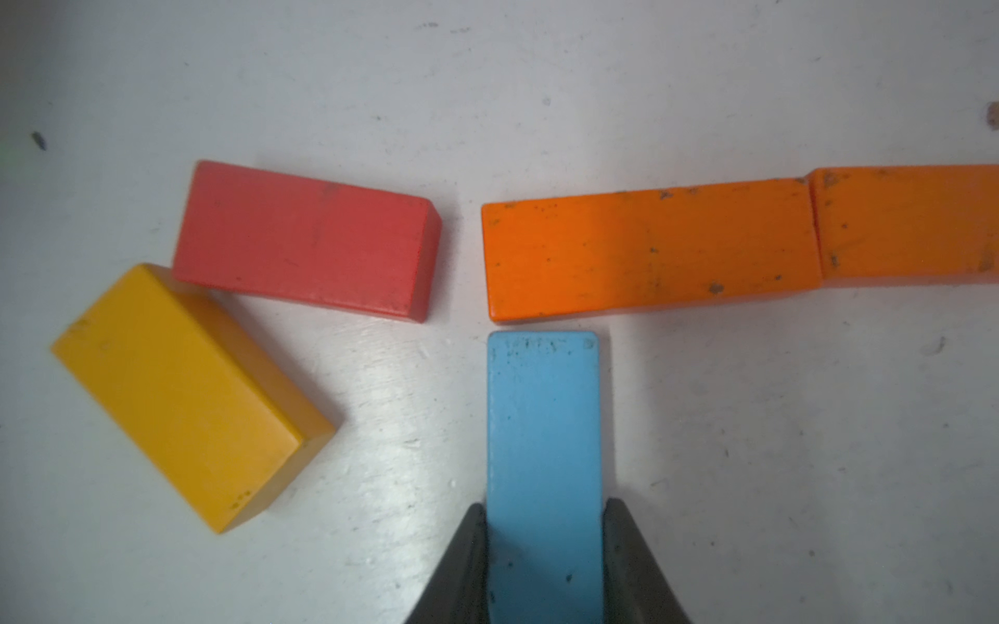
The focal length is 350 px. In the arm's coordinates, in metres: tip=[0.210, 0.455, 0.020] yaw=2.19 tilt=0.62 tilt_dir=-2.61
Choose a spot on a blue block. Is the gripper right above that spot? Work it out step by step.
Blue block: pixel (543, 421)
Going straight down, the gripper lands at: (538, 525)
Error right in the picture ≈ -0.001 m
Error up in the picture ≈ 0.026 m
Picture right, in the arm's axes = (cos(yaw), sin(yaw)) = (cos(2.19), sin(2.19)) = (-0.580, 0.814)
Picture up, in the arm's axes = (-sin(yaw), cos(yaw)) = (-0.814, -0.580)
Move = error right × picture right + error up × picture up = -0.001 × (-0.580, 0.814) + 0.026 × (-0.814, -0.580) = (-0.021, -0.016) m
New position = tip + move = (0.210, 0.455) + (-0.021, -0.016) = (0.189, 0.439) m
Distance to move = √((-0.021)² + (-0.016)²) = 0.026 m
Lined up (within 0.02 m)? 0.026 ≥ 0.02, so no
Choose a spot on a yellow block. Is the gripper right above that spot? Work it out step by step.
Yellow block: pixel (183, 388)
Going straight down, the gripper lands at: (538, 525)
Error right in the picture ≈ -0.089 m
Error up in the picture ≈ 0.032 m
Picture right, in the arm's axes = (cos(yaw), sin(yaw)) = (cos(2.19), sin(2.19)) = (-0.580, 0.814)
Picture up, in the arm's axes = (-sin(yaw), cos(yaw)) = (-0.814, -0.580)
Move = error right × picture right + error up × picture up = -0.089 × (-0.580, 0.814) + 0.032 × (-0.814, -0.580) = (0.026, -0.091) m
New position = tip + move = (0.210, 0.455) + (0.026, -0.091) = (0.236, 0.364) m
Distance to move = √(0.026² + (-0.091)²) = 0.095 m
Lined up (within 0.02 m)? 0.095 ≥ 0.02, so no
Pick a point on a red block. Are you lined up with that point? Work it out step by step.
Red block: pixel (306, 241)
Going straight down, the gripper lands at: (538, 525)
Error right in the picture ≈ -0.062 m
Error up in the picture ≈ 0.068 m
Picture right, in the arm's axes = (cos(yaw), sin(yaw)) = (cos(2.19), sin(2.19)) = (-0.580, 0.814)
Picture up, in the arm's axes = (-sin(yaw), cos(yaw)) = (-0.814, -0.580)
Move = error right × picture right + error up × picture up = -0.062 × (-0.580, 0.814) + 0.068 × (-0.814, -0.580) = (-0.019, -0.090) m
New position = tip + move = (0.210, 0.455) + (-0.019, -0.090) = (0.191, 0.365) m
Distance to move = √((-0.019)² + (-0.090)²) = 0.092 m
Lined up (within 0.02 m)? 0.092 ≥ 0.02, so no
